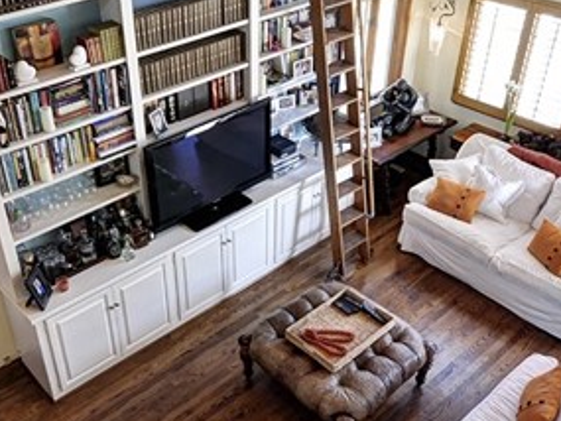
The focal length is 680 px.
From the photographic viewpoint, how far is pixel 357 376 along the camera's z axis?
14.0ft

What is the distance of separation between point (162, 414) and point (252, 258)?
1.46 metres

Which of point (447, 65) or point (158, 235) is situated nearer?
point (158, 235)

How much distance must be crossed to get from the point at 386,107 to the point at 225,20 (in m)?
2.41

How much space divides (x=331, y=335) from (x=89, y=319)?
160 cm

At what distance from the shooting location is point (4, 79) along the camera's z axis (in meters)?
3.72

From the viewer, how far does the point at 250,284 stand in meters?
5.66

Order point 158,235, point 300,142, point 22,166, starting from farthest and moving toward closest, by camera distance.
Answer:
point 300,142, point 158,235, point 22,166

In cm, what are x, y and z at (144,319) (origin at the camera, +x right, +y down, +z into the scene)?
(-99, 78, 490)

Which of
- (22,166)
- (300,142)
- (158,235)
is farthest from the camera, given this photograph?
(300,142)

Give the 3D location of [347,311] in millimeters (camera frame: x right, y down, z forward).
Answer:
(443, 682, 4690)

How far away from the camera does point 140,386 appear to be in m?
4.79

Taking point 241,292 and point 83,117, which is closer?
point 83,117

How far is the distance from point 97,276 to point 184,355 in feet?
3.19

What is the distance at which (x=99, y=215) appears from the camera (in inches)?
185

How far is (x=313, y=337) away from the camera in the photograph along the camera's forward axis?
4455 mm

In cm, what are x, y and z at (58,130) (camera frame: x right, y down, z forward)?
(-136, -49, 406)

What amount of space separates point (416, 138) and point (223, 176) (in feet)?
7.64

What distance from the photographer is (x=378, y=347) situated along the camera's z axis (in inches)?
178

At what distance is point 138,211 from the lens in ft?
15.9

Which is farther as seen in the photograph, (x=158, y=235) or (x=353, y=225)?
(x=353, y=225)

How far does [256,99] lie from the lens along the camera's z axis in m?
5.17

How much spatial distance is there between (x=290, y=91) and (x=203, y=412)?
2648mm
